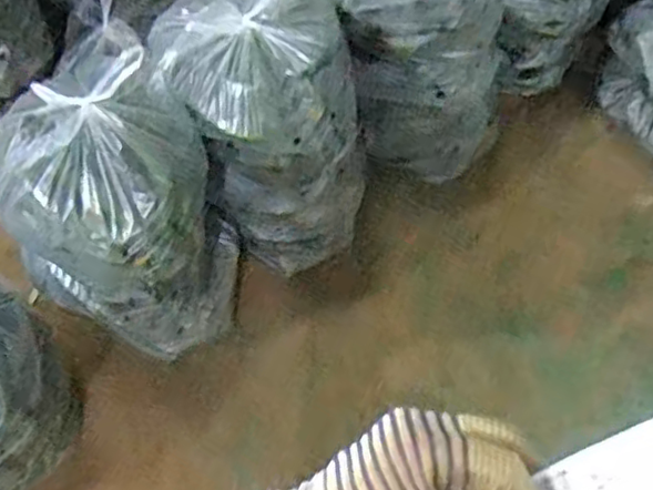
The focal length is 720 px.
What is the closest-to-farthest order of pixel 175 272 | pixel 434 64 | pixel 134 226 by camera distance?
pixel 134 226 < pixel 175 272 < pixel 434 64

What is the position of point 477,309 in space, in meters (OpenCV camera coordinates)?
(0.298, 0.129, 1.459)

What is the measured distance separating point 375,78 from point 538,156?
18.03 inches

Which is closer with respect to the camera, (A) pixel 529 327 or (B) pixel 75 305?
(B) pixel 75 305

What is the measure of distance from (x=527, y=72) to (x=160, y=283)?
3.045 ft

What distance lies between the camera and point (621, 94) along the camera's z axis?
1520mm

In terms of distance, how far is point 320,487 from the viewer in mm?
347

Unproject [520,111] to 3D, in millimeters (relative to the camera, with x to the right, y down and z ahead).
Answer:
(430, -298, 1637)

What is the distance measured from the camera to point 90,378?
4.699 ft

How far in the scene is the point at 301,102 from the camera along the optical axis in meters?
1.119

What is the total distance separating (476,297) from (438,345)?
12.8cm

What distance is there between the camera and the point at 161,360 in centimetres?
137.8

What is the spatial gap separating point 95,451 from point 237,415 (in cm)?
28.6

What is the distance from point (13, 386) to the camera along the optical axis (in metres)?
1.138

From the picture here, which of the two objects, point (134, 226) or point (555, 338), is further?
point (555, 338)

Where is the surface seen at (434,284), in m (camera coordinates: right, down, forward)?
(0.217, 0.080, 1.485)

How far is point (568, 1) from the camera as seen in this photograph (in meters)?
1.417

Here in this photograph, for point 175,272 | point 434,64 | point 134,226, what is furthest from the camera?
point 434,64

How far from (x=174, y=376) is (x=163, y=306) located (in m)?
0.231

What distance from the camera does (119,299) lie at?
1164 millimetres

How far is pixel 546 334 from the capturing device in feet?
4.680

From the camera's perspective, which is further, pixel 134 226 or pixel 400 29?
pixel 400 29

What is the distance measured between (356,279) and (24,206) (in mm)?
666
